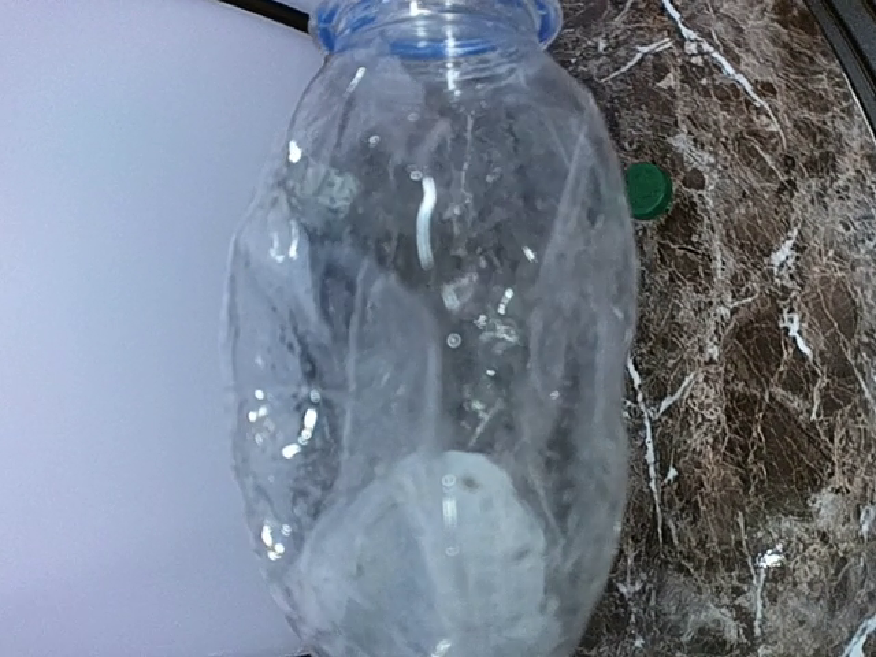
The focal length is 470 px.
Q1. What distance lies between the green cap and the tips of the gripper?
A1. approx. 28.8 cm

